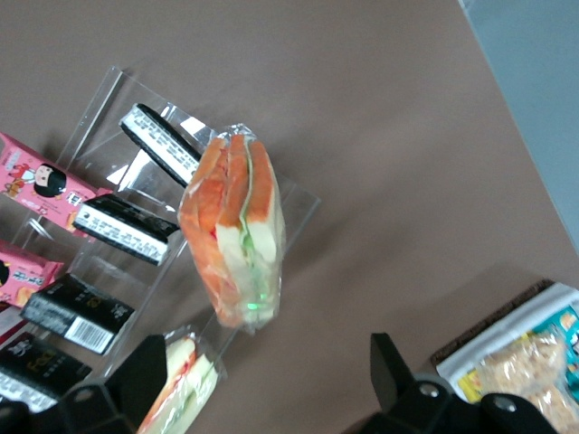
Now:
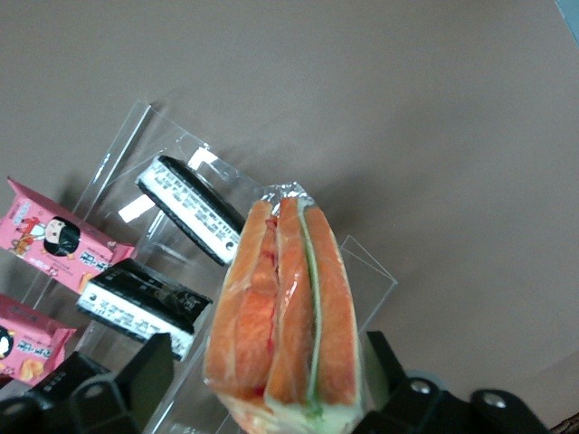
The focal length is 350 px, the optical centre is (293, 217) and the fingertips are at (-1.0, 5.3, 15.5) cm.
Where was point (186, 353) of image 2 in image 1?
[162, 258]
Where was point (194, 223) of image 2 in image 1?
[166, 156]
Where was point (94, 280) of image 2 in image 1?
[87, 203]
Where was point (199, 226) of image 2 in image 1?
[170, 158]
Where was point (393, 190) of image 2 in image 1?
[331, 145]
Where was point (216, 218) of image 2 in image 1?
[183, 152]
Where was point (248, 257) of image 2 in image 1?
[207, 167]
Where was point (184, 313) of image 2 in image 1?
[159, 229]
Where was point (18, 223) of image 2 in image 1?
[10, 169]
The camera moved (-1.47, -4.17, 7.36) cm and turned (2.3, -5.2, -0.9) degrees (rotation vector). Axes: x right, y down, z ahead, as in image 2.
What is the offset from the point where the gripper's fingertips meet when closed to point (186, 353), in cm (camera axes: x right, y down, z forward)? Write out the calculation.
Match in image 1: (162, 258)
Lens distortion: small
Without the rotation = (162, 258) rotated by (-2.3, 5.2, 0.9) degrees = (196, 269)
Shift in y = 269 - 353 = -84 px
Pixels from centre = 269 - 217 = 52 px
Depth = (focal length * move down - pixels from centre * move ahead) / shift = (350 * (-4.17) - 52 * 7.36) / (-84) = (-1459.5 - 382.72) / (-84) = -1842.22 / (-84) = 21.9 cm
Right of the camera = (x - centre x) * depth / focal length = (186 - 293) * 21.9 / 350 = -6.7 cm
Down from the camera = (y - centre y) * depth / focal length = (353 - 217) * 21.9 / 350 = 8.5 cm
Offset = (right, down, depth) - fingertips = (-6.7, 8.5, 21.9) - (-1.0, 5.3, 15.5) = (-5.7, 3.2, 6.4) cm
Would the fingertips close on that exact spot? no
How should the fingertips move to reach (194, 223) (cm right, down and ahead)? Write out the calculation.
Match in image 1: (166, 156)
Lens distortion: small
Without the rotation = (166, 156) rotated by (-2.3, 5.2, 0.9) degrees = (202, 170)
Shift in y = 170 - 223 = -53 px
Pixels from centre = 170 - 217 = -47 px
Depth = (focal length * move down - pixels from centre * move ahead) / shift = (350 * (-4.17) - (-47) * 7.36) / (-53) = (-1459.5 - (-345.92)) / (-53) = -1113.58 / (-53) = 21.0 cm
Right of the camera = (x - centre x) * depth / focal length = (194 - 293) * 21.0 / 350 = -5.9 cm
Down from the camera = (y - centre y) * depth / focal length = (223 - 217) * 21.0 / 350 = 0.4 cm
Offset = (right, down, depth) - fingertips = (-5.9, 0.4, 21.0) - (-1.0, 5.3, 15.5) = (-4.9, -4.9, 5.5) cm
Would the fingertips close on that exact spot? no
